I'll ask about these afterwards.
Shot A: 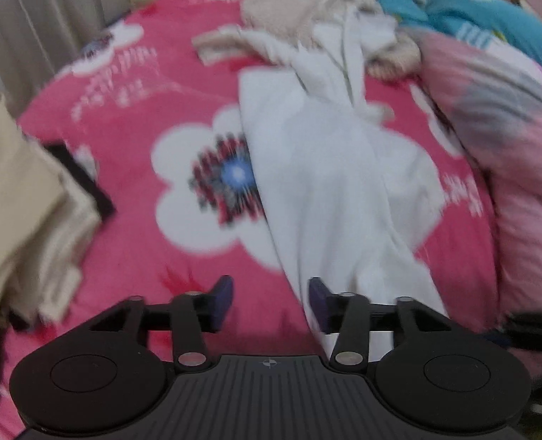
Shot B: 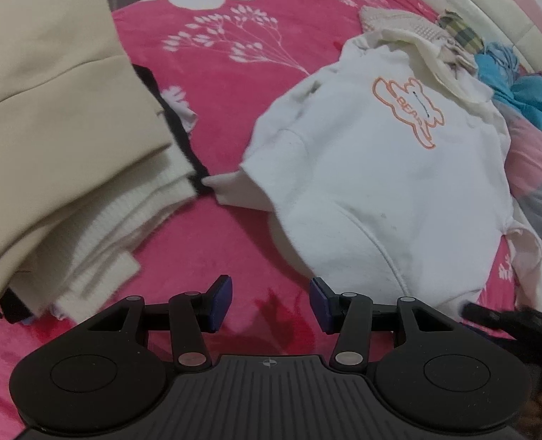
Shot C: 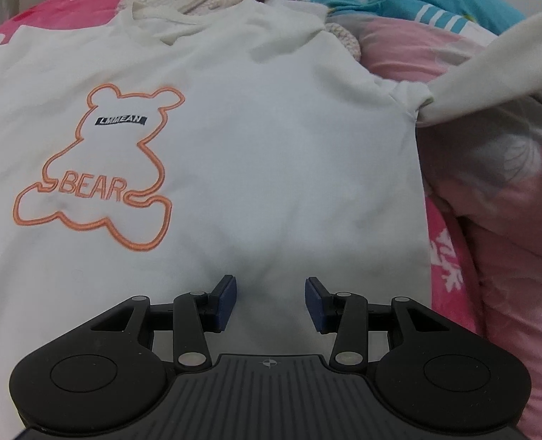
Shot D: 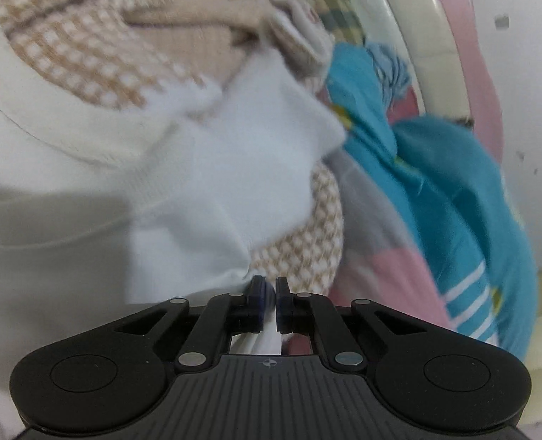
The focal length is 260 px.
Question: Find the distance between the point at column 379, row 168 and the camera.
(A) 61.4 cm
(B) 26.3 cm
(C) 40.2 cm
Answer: (B)

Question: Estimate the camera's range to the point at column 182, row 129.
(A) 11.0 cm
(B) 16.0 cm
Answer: (A)

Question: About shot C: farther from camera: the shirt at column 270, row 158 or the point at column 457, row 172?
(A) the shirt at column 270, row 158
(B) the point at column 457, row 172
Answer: (B)

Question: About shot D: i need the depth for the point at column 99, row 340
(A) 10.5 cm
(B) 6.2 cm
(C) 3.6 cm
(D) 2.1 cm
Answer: (B)

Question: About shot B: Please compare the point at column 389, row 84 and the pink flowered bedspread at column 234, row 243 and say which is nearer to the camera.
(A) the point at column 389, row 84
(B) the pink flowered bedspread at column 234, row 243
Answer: (B)

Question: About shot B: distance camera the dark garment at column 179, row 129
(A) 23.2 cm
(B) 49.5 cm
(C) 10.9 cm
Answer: (A)

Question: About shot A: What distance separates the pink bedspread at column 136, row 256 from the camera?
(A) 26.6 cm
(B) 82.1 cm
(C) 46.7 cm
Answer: (A)

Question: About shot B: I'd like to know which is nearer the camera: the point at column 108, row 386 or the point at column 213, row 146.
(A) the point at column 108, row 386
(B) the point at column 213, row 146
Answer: (A)

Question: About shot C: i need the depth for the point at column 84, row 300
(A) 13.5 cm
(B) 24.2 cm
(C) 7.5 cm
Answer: (A)

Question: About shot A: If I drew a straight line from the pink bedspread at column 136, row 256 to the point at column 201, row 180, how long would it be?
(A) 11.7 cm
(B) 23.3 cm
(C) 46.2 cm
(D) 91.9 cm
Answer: (A)

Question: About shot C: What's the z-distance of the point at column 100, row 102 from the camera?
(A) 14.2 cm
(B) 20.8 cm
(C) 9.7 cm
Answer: (B)

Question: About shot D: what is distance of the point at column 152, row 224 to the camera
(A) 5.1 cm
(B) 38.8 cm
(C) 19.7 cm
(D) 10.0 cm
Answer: (D)

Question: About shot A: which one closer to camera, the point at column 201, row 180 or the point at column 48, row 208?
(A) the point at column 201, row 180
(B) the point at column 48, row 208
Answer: (B)

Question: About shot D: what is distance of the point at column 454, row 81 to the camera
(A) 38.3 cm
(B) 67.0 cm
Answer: (B)

